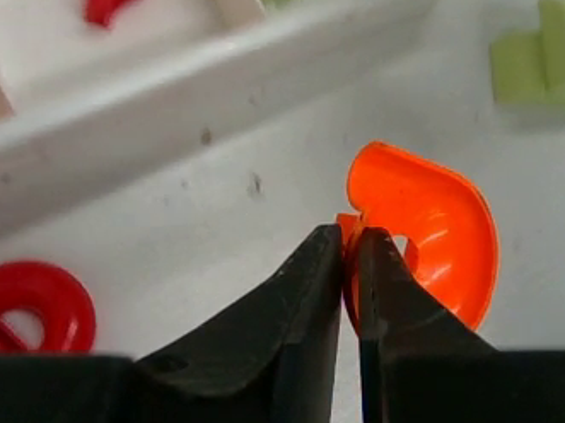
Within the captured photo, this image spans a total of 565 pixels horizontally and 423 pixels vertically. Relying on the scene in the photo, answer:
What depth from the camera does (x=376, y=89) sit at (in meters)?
0.286

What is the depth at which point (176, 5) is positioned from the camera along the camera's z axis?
265 millimetres

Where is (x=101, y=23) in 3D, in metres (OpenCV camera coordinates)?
(-0.065, -0.069, 0.252)

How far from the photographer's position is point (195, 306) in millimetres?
253

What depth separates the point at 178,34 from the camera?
0.264 metres

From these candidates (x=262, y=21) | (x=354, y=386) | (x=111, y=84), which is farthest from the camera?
(x=354, y=386)

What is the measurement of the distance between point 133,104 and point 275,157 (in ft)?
0.230

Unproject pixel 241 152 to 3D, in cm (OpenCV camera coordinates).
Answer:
(-1.5, -2.3, 26.6)

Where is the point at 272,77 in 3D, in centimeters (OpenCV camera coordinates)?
(-0.4, -5.5, 27.5)

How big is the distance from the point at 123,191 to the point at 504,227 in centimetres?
16.2

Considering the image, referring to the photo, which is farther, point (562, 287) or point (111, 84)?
point (562, 287)

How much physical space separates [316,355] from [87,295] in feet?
0.460

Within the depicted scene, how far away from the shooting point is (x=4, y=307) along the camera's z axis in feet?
0.759

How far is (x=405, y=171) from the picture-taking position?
158 mm

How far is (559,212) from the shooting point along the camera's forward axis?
0.984 ft

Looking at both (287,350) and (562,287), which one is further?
(562,287)

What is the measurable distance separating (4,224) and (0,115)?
0.123ft

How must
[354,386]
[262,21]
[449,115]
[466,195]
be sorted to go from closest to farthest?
[466,195], [262,21], [354,386], [449,115]

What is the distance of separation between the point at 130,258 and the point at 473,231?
0.135m

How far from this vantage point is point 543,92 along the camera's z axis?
0.946 ft

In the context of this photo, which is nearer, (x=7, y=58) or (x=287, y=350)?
(x=287, y=350)

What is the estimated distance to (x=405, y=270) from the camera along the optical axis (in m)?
0.110

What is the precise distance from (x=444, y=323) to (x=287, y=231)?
0.177 m
